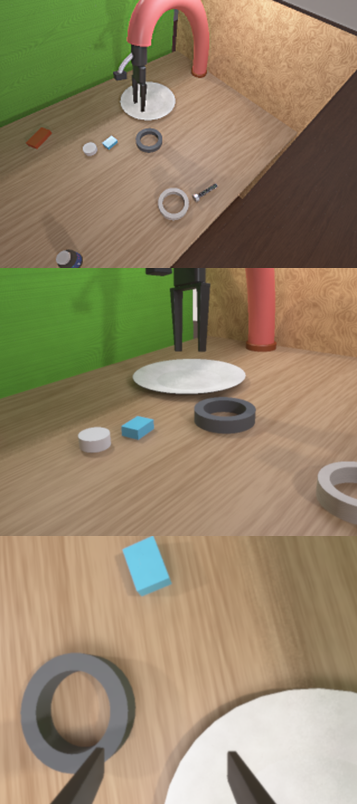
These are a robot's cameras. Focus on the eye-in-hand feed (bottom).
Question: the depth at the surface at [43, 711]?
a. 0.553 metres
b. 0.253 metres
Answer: b

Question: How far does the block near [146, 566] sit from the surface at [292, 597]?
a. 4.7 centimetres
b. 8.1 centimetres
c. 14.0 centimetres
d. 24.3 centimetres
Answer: c

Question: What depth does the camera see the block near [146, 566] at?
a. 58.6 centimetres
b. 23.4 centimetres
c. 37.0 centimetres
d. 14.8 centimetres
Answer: b

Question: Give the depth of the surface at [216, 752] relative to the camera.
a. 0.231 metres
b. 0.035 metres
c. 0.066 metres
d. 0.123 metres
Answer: a

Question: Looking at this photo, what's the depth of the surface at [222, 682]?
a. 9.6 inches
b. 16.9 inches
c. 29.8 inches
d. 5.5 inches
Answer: a

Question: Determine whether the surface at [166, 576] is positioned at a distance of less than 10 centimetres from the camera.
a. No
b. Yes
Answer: a

